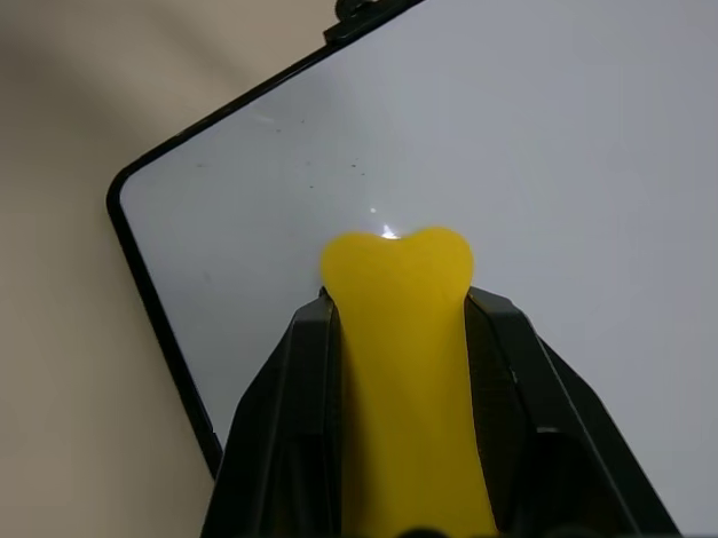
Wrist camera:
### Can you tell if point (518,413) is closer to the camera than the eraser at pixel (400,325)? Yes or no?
Yes.

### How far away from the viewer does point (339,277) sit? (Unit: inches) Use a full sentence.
Point (339,277) sits 3.8 inches from the camera.

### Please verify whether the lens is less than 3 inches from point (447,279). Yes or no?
No.

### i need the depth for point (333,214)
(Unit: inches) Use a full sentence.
The camera sees point (333,214) at a depth of 4.9 inches.

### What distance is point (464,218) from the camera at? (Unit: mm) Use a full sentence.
The estimated depth of point (464,218) from the camera is 121 millimetres.

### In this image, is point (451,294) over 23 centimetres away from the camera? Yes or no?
No.

